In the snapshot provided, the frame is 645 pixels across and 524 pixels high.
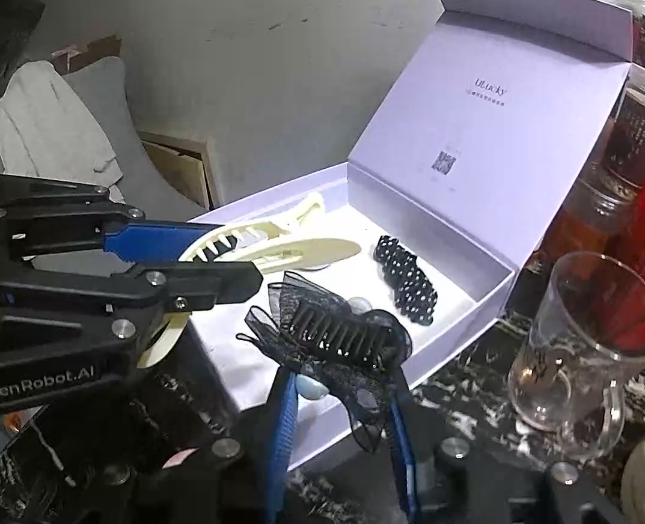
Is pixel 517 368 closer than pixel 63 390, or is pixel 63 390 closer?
pixel 63 390

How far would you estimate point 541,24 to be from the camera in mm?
257

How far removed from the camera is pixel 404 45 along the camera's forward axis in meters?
0.463

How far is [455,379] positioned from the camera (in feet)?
0.859

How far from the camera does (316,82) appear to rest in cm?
58.9

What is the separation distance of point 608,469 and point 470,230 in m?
0.231

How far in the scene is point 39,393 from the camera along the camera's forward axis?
69 millimetres

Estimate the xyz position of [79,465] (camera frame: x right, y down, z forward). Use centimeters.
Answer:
(-19.2, 15.5, 21.0)

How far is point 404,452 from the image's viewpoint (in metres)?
0.078

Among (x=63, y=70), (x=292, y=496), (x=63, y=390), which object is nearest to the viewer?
(x=63, y=390)

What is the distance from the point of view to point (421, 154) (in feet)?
1.109

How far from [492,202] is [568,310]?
110 millimetres

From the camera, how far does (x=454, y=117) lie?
31.8 centimetres

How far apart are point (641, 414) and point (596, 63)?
0.311 metres

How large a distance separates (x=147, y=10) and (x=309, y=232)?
0.968m

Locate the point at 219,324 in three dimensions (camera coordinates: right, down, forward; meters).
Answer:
(-0.090, 0.054, 0.312)

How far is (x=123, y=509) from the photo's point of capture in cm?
5.4

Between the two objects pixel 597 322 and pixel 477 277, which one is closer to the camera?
pixel 597 322

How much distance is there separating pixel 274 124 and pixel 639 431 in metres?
0.749

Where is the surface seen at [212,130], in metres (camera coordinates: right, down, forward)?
(-0.267, -0.321, 0.831)

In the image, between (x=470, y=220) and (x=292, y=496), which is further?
(x=470, y=220)

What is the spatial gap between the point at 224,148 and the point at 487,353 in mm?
763

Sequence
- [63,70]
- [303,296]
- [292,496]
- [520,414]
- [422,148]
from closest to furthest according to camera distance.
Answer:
[303,296], [292,496], [520,414], [422,148], [63,70]
